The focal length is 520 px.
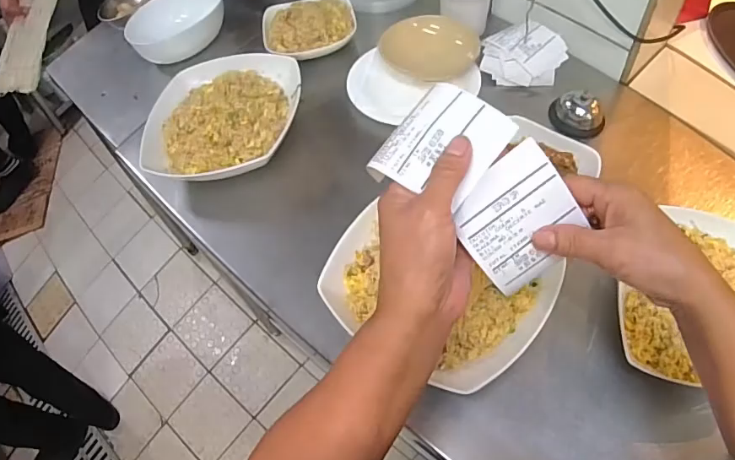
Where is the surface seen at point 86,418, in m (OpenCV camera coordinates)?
(-0.952, 0.563, 1.446)

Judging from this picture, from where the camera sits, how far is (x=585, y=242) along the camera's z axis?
305 mm

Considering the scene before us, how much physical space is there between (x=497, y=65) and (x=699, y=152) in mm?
330

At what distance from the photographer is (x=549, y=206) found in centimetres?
32.7

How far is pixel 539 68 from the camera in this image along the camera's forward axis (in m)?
0.72

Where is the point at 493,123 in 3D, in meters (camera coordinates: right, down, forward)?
(0.080, -0.071, 0.330)

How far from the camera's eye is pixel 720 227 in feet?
1.76

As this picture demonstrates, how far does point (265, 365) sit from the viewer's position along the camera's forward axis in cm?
145.7

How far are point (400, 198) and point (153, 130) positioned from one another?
0.52m

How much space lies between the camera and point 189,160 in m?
0.67

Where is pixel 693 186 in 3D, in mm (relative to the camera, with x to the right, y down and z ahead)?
(449, -77, 623)

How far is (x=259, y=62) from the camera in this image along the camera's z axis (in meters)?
0.77

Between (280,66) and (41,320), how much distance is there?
154.6cm

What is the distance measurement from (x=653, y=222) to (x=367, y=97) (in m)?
0.52

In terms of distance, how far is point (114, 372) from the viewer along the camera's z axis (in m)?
1.51

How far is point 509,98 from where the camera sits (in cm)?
74.9

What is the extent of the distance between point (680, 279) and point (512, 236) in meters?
0.11
